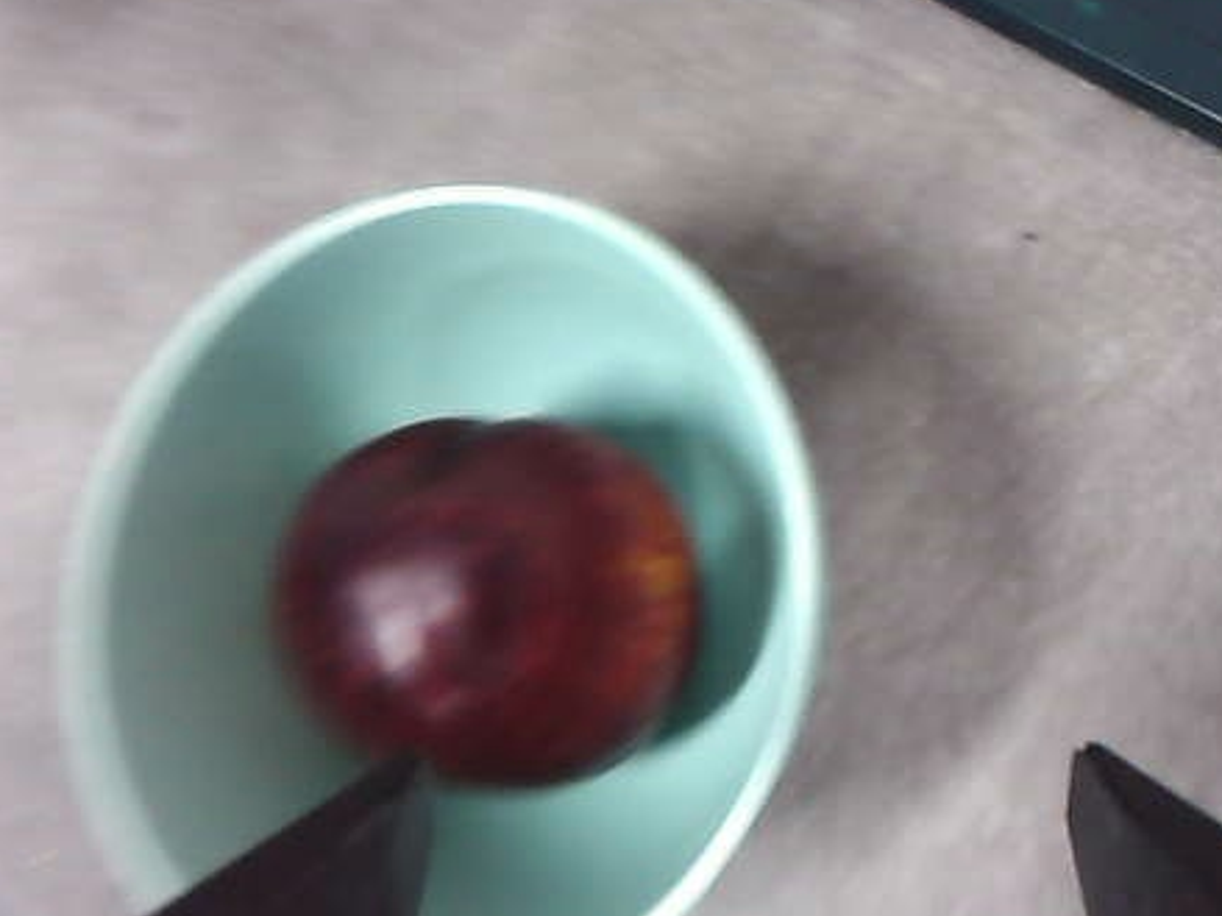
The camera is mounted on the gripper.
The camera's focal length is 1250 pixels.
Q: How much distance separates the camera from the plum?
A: around 6.9 inches
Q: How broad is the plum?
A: around 2.6 inches
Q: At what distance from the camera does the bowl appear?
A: around 7.6 inches
